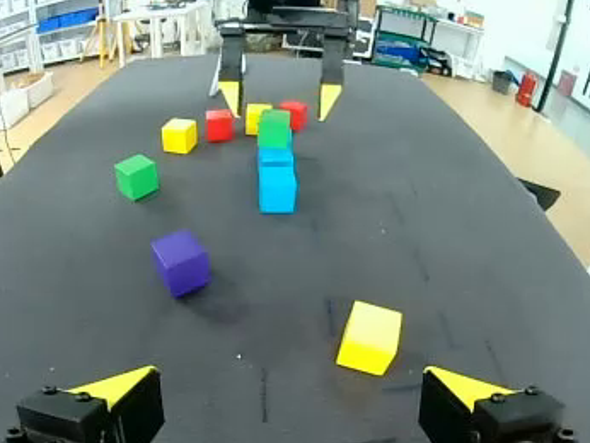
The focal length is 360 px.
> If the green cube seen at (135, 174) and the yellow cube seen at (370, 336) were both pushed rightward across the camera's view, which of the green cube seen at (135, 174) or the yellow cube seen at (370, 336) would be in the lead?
the yellow cube
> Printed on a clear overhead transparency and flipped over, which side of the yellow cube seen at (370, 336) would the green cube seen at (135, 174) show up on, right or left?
right
